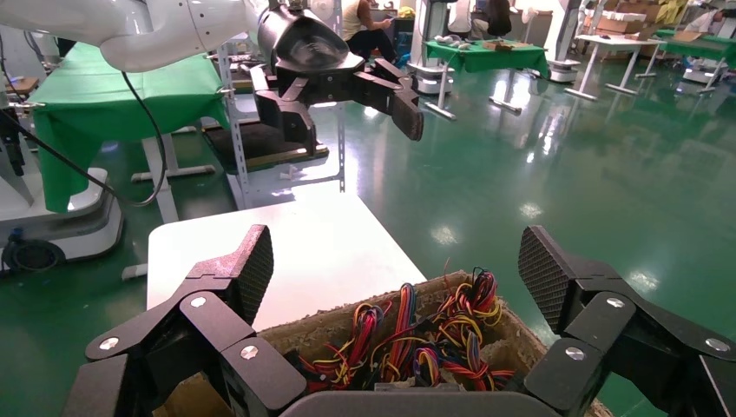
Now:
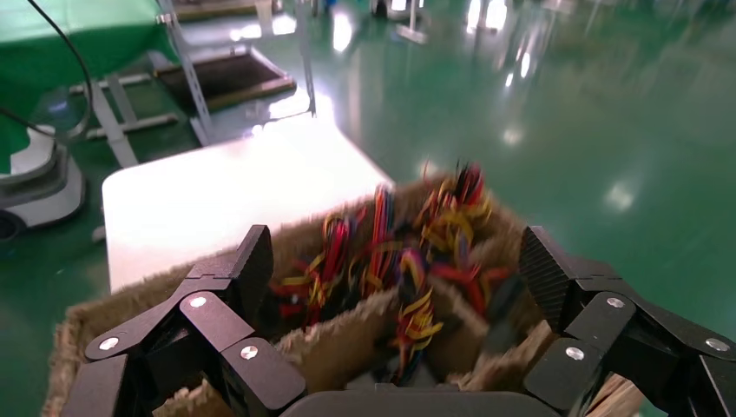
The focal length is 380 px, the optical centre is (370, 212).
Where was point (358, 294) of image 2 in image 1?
[378, 377]
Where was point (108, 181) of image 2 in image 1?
[155, 232]
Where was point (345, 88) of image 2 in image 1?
[372, 154]
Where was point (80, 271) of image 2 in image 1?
[104, 308]
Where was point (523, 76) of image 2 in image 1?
[545, 156]
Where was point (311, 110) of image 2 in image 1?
[339, 178]
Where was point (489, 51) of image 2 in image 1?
[513, 129]
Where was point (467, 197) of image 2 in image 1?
[480, 302]
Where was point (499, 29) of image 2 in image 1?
[523, 108]
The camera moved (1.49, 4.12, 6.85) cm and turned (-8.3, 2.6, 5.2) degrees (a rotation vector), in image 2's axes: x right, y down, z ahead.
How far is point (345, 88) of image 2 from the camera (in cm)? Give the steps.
Same point in image 1: (372, 154)
Lens distortion: small
Corrected for the turn = (372, 154) rotated by (8.3, -2.6, -5.2) degrees = (347, 97)
Shift in y = 97 - 88 = 9 px, too small to triangulate
Depth by eye ≈ 285.7 cm
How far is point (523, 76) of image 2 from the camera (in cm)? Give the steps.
Same point in image 1: (545, 156)
Lens distortion: small
Corrected for the turn = (545, 156) rotated by (8.3, -2.6, -5.2) degrees = (522, 85)
Shift in y = 85 - 76 = 9 px, too small to triangulate
Depth by eye ≈ 284.3 cm
